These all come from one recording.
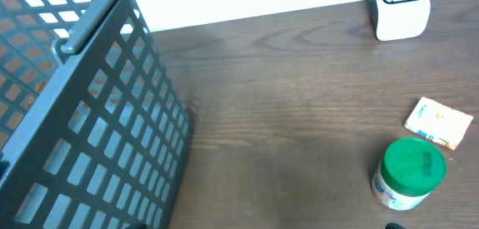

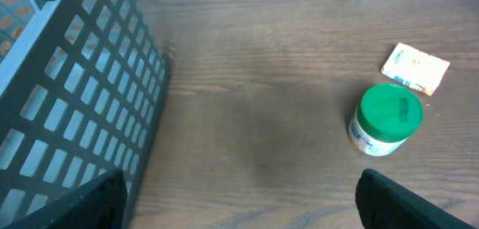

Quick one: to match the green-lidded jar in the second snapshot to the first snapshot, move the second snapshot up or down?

Down.

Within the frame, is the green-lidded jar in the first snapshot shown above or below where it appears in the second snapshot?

Below.

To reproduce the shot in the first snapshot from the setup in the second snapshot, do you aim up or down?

Up.

